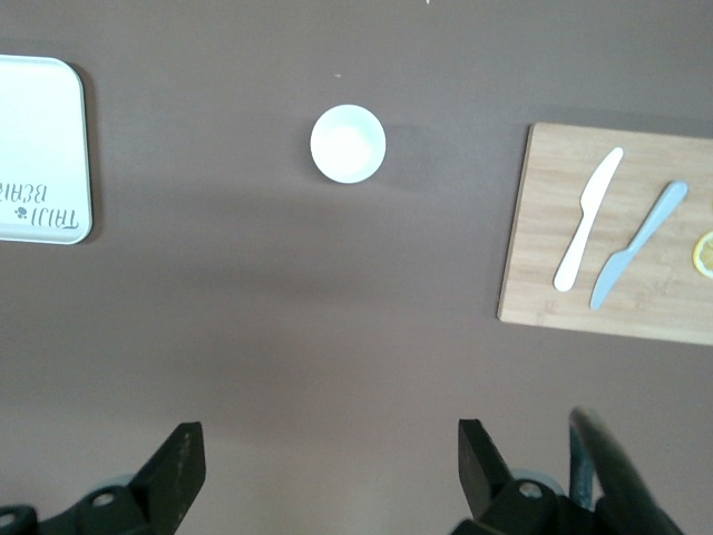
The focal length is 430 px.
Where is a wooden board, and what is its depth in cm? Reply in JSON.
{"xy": [660, 300], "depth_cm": 51.7}
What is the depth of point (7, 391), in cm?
60.5
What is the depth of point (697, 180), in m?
0.484
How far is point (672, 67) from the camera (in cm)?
47.4
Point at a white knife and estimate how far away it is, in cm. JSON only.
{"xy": [593, 195], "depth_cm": 49.3}
